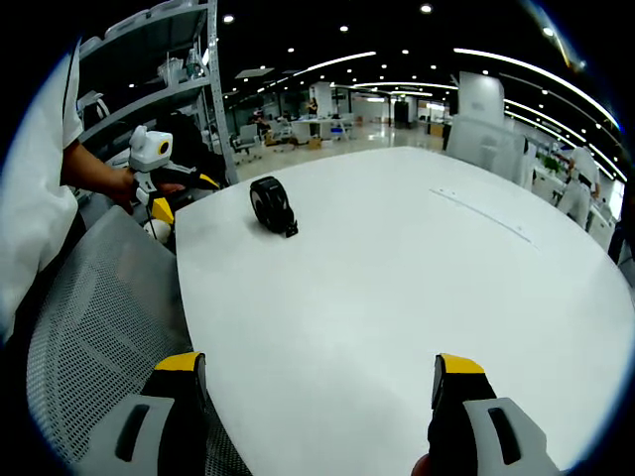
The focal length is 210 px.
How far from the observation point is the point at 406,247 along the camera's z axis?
0.281m

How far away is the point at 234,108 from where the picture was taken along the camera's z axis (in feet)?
14.469

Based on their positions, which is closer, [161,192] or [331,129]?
[161,192]

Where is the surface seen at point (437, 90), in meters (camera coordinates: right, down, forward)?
(3.174, -4.395, 3.780)

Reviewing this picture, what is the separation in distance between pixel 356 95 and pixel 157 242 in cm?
646.8

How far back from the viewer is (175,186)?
1.010 feet

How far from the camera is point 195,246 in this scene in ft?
1.152

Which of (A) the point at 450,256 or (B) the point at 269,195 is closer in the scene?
(A) the point at 450,256

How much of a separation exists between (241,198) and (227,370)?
1.489 ft

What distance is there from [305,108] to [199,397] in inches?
257.00

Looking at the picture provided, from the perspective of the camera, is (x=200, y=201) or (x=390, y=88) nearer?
(x=200, y=201)

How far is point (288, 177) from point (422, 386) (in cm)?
61.4

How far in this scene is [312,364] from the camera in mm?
165

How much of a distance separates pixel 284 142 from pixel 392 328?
17.524ft

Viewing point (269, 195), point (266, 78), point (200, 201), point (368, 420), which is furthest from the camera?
point (266, 78)

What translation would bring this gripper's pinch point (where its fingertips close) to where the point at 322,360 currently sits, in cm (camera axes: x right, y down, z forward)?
(-0.2, 3.3, 4.1)

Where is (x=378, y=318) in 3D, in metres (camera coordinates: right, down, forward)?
(0.057, 0.066, 0.195)

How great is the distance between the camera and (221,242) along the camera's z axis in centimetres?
35.0

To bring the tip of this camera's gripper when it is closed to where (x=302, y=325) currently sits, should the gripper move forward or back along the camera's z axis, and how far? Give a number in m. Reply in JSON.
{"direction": "forward", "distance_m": 0.072}

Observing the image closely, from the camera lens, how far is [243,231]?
0.373 m

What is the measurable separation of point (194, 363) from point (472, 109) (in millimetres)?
4874

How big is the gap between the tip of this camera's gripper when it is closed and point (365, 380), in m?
0.060

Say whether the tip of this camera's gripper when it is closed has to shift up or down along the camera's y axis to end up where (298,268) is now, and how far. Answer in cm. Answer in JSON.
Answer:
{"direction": "up", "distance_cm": 4.1}

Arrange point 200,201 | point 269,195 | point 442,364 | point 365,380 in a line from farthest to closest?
point 200,201, point 269,195, point 365,380, point 442,364

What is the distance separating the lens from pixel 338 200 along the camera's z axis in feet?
1.412

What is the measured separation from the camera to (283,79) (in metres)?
4.480

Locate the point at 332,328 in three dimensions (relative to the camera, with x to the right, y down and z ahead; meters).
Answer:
(0.012, 0.073, 0.192)
